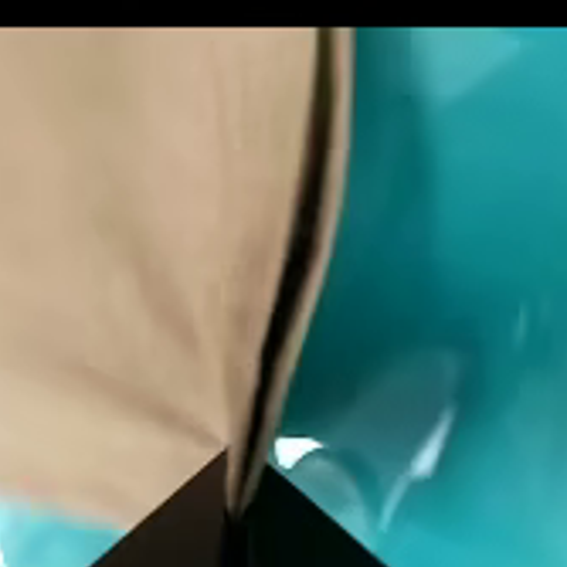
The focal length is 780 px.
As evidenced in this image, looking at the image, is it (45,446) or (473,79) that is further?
(45,446)

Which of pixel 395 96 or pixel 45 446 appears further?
pixel 45 446

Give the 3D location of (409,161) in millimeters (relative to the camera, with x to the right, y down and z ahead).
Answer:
(22, -21, 141)

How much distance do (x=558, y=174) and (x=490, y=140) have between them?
0.013 meters

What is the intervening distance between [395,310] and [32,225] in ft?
0.255

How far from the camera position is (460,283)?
0.150m

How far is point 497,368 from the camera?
15.7 centimetres

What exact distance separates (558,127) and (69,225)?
3.68 inches

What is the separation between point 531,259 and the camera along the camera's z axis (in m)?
0.145

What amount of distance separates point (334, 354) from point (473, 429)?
3.3cm

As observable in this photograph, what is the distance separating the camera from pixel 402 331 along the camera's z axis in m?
0.158

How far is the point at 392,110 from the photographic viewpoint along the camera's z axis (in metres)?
0.138

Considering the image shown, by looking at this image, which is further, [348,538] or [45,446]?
[45,446]

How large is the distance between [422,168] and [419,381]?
46 mm

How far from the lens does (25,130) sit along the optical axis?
15.3cm

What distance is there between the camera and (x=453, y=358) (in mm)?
158

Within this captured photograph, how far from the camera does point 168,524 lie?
0.408 ft

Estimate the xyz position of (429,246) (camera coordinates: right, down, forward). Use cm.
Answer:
(2.7, -0.7, 14.8)

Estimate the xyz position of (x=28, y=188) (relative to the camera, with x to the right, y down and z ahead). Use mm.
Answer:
(-53, -20, 159)

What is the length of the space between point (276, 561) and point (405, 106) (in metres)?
0.078

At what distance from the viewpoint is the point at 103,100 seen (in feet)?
0.481
